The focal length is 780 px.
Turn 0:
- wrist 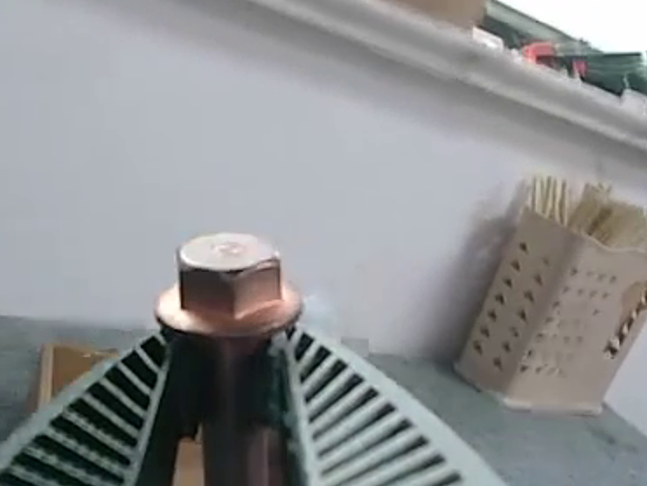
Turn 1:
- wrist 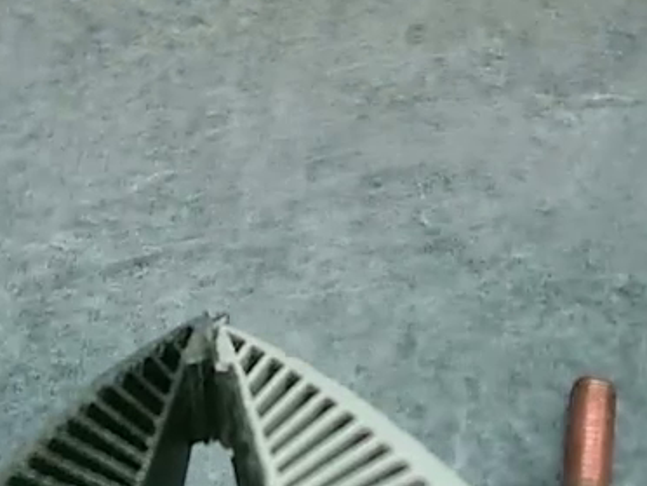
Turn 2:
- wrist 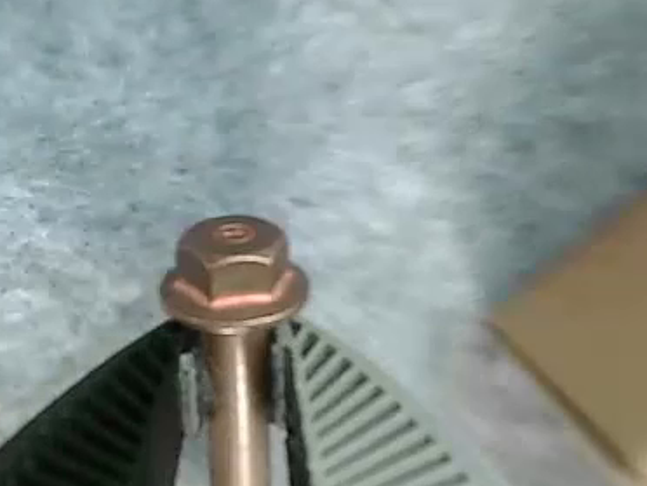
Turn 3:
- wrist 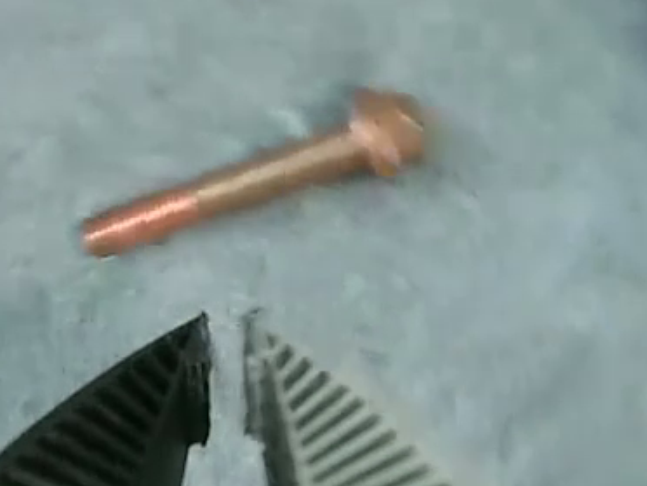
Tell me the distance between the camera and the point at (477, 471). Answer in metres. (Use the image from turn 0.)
0.092
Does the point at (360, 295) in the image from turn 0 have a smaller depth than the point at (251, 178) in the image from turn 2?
no
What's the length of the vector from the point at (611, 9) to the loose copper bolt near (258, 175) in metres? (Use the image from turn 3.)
0.075
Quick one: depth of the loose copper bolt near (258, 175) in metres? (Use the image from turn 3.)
0.164
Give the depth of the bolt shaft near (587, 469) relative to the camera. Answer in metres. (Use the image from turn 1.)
0.177
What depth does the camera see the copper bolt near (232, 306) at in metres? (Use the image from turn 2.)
0.112
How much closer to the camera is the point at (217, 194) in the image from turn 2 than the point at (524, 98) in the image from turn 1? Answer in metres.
0.107
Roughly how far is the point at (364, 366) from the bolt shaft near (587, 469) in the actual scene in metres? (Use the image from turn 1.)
0.053
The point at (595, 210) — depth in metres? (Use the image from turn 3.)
0.167
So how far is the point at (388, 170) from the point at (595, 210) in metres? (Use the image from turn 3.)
0.043
